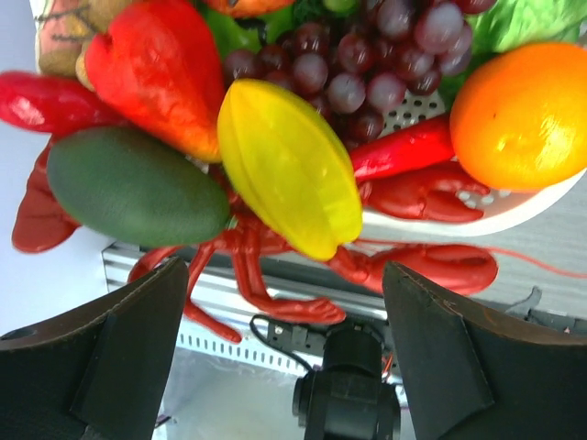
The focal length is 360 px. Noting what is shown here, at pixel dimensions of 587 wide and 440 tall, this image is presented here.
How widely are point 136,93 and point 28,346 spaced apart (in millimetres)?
125

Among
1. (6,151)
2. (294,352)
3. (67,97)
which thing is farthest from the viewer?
(294,352)

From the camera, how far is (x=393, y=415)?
0.936 feet

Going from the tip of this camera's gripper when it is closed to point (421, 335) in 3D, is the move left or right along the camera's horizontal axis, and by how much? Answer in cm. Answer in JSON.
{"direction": "right", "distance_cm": 4.1}

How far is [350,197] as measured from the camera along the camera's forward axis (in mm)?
168

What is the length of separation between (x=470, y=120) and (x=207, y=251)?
16.2cm

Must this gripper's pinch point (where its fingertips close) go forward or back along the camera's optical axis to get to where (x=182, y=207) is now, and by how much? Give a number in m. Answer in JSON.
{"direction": "forward", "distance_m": 0.023}

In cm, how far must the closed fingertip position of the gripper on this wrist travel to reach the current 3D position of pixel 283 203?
2.9

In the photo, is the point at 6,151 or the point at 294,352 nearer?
the point at 6,151

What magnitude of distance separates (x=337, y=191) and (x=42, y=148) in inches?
11.40

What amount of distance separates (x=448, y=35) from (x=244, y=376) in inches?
18.00

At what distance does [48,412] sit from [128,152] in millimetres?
132

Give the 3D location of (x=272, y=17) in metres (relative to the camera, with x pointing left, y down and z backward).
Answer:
(0.013, -0.122, -0.213)

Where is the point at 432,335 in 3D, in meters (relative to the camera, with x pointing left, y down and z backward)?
(-0.038, 0.031, -0.099)

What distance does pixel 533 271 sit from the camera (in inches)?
13.24

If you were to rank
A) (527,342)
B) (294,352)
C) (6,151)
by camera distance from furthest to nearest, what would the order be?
(294,352) → (6,151) → (527,342)

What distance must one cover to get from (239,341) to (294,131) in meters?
0.117

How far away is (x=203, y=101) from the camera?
0.553 ft

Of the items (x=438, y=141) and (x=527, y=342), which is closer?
(x=527, y=342)

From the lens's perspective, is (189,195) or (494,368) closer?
(494,368)

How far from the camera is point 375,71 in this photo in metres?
0.192

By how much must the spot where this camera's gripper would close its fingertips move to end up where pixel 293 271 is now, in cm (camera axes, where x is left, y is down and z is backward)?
(-0.3, 3.6, -24.7)

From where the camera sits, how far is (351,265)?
0.221 m

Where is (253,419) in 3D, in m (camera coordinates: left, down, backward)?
(0.059, 0.287, -0.520)

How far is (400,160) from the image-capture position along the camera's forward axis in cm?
21.1

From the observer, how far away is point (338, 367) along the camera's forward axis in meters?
0.347

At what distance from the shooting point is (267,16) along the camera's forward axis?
0.694ft
